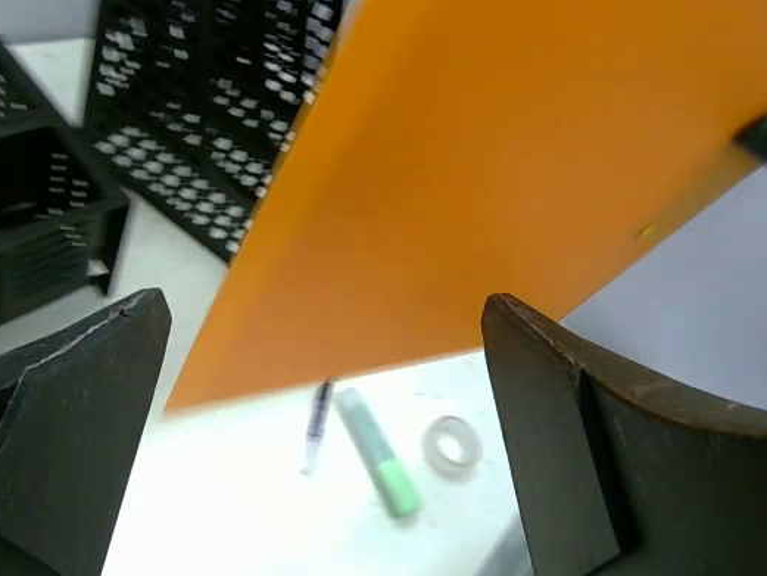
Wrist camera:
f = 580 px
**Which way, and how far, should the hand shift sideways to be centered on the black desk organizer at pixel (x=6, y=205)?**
25.8 centimeters to the left

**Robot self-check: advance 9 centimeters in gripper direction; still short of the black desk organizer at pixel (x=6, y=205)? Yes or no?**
Yes

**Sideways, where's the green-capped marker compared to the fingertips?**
4.4 centimeters to the right

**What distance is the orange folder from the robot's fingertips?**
Roughly 9.1 centimeters

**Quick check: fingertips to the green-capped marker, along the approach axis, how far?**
Roughly 7.3 centimeters

